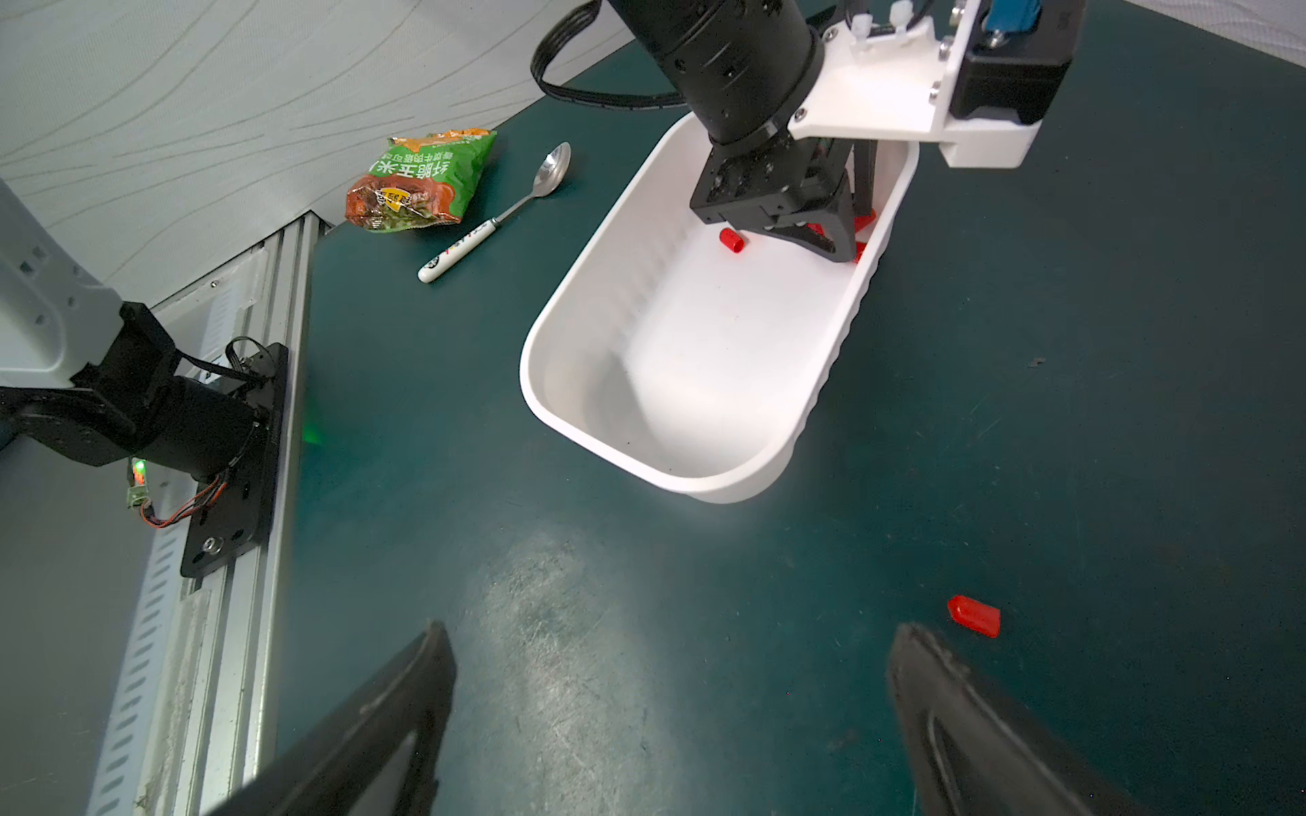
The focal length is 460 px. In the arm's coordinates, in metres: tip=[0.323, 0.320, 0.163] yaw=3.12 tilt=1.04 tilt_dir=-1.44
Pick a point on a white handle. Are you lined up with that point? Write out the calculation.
White handle: at (451, 256)
Where the gripper would land, going straight down: (745, 687)
Error right in the image: about -0.250 m
Error up in the image: about 0.334 m
Image right, in the arm's axes = (cos(yaw), sin(yaw)) = (cos(3.12), sin(3.12)) = (-1.000, 0.022)
Image up, in the arm's axes = (-sin(yaw), cos(yaw)) = (-0.022, -1.000)
Move = error right * image right + error up * image up = -0.250 * (-1.000, 0.022) + 0.334 * (-0.022, -1.000) = (0.243, -0.340) m
Goal = tip + move = (0.323, 0.320) + (0.243, -0.340) = (0.566, -0.020) m
Distance to move = sqrt(0.243^2 + (-0.340)^2) = 0.418 m
Lined up (within 0.02 m)? 0.418 >= 0.02, so no
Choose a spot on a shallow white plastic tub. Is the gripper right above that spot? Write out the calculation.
Shallow white plastic tub: at (682, 349)
Where the gripper would land, going straight down: (745, 687)
Error right in the image: about -0.025 m
Error up in the image: about 0.190 m
Image right, in the arm's axes = (cos(yaw), sin(yaw)) = (cos(3.12), sin(3.12)) = (-1.000, 0.022)
Image up, in the arm's axes = (-sin(yaw), cos(yaw)) = (-0.022, -1.000)
Move = error right * image right + error up * image up = -0.025 * (-1.000, 0.022) + 0.190 * (-0.022, -1.000) = (0.021, -0.191) m
Goal = tip + move = (0.323, 0.320) + (0.021, -0.191) = (0.344, 0.129) m
Distance to move = sqrt(0.021^2 + (-0.191)^2) = 0.192 m
Lined up (within 0.02 m)? 0.192 >= 0.02, so no
